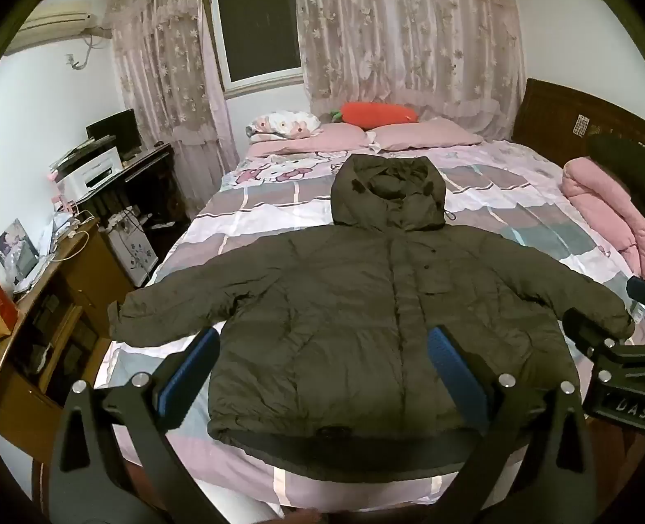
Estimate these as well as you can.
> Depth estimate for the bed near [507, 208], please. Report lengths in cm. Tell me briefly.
Close to 65.7 cm.
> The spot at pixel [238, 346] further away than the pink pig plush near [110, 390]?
I don't see a pink pig plush.
